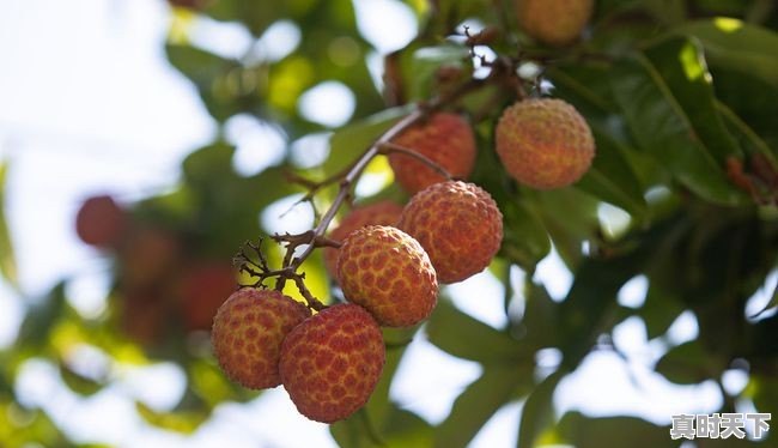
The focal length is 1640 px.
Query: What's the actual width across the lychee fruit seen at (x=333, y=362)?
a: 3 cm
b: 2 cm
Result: a
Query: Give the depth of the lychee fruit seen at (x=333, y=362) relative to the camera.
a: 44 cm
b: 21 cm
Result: a
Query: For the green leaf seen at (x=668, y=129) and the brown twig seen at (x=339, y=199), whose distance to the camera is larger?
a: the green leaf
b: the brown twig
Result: a
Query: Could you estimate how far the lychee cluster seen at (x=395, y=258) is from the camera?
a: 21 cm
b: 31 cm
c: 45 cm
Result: c
